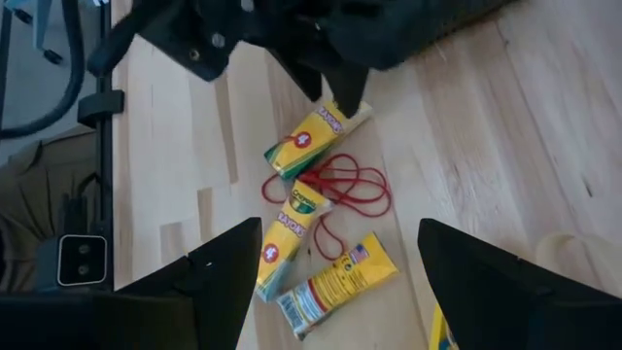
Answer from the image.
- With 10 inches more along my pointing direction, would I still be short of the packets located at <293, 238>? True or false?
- False.
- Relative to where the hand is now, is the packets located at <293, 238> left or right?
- Left.
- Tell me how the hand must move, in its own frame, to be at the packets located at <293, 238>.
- Left 1.0 inches, down 3.0 inches, forward 4.6 inches.
